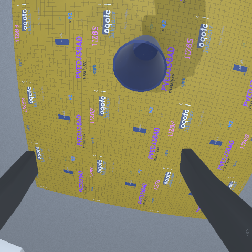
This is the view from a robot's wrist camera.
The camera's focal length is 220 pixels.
Question: displacement to the cup, fingertip origin, gripper axes
(Unit: inches) Reply in plain English.
Answer: Head 1.8 inches to the right, 1.6 inches up and 10.9 inches forward.

